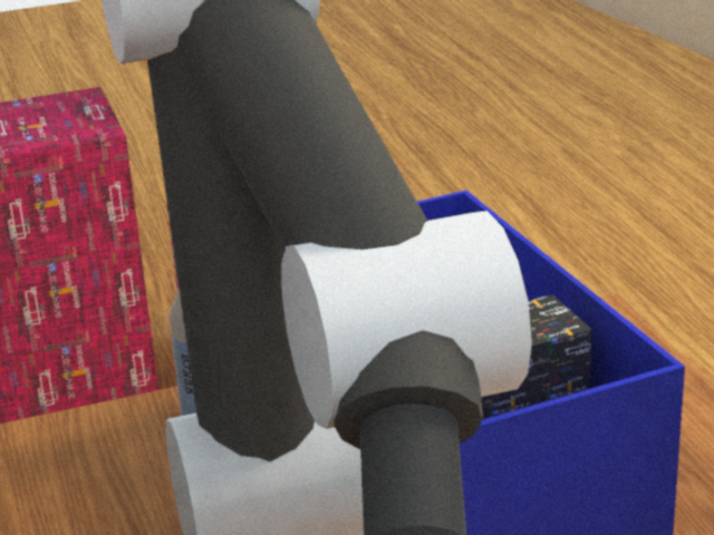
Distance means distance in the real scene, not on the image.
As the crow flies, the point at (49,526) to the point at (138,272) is 159.1 centimeters.
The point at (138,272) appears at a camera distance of 285.7 centimeters.
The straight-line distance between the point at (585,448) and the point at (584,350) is 11.5 centimeters.
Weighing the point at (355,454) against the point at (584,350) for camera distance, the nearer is the point at (355,454).
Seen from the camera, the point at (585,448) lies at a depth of 115.4 centimeters.
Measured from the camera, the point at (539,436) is 112.9 centimeters away.
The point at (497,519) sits 114.8 centimeters from the camera.
